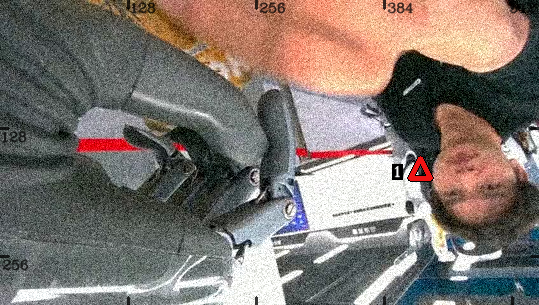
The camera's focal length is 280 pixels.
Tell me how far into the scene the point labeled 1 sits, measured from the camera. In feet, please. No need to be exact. around 5 feet
